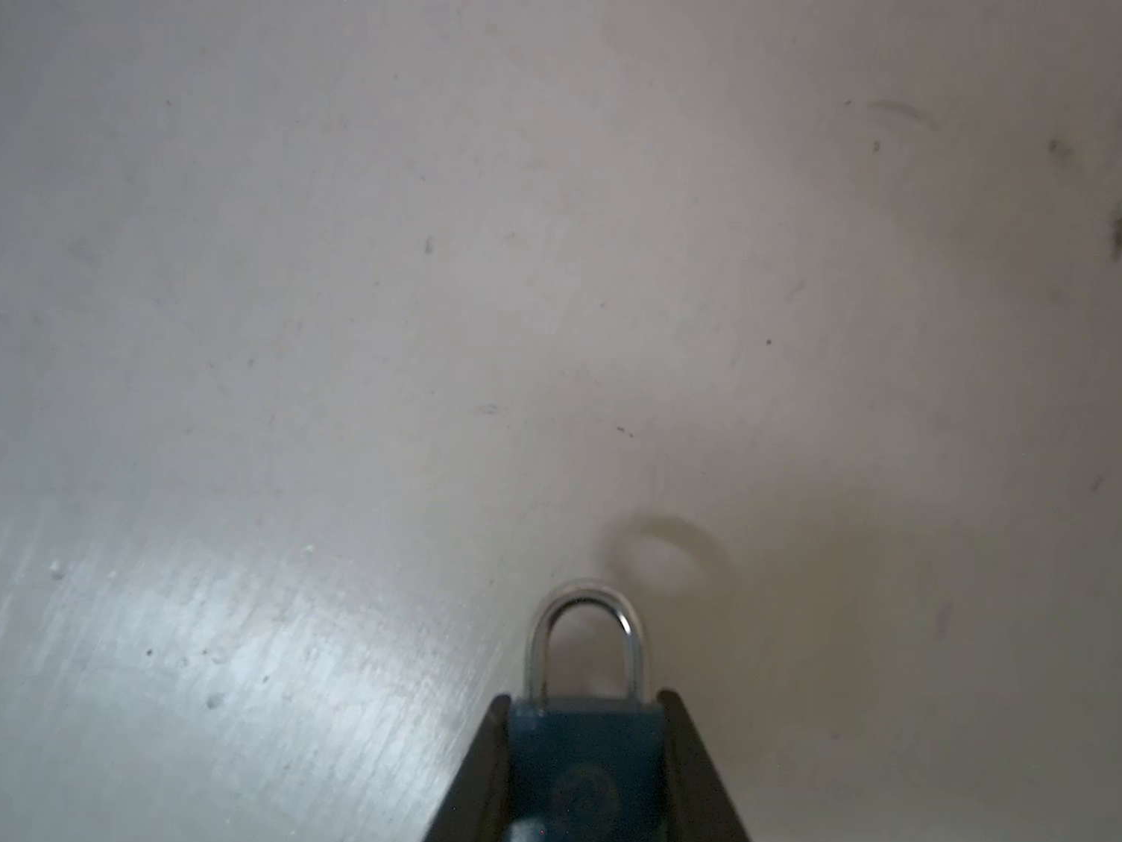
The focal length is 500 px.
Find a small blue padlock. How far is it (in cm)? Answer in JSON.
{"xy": [586, 743], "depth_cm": 7.5}
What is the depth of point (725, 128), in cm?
10.4
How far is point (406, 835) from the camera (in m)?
0.104
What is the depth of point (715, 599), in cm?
10.4
